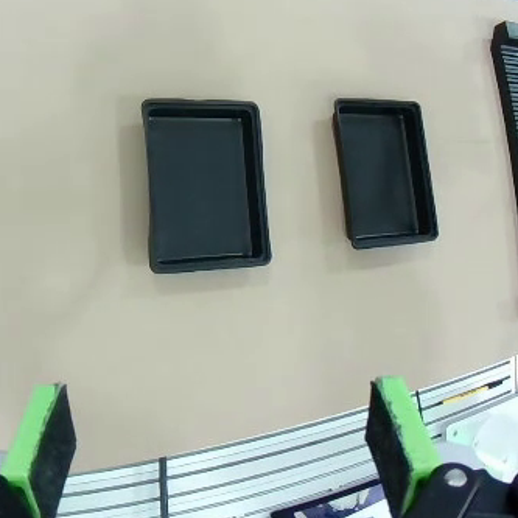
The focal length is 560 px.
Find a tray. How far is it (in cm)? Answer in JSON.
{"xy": [204, 143], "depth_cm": 64.7}
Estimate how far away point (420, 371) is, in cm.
72.0
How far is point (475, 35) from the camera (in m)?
0.809
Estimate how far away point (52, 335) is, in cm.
57.7
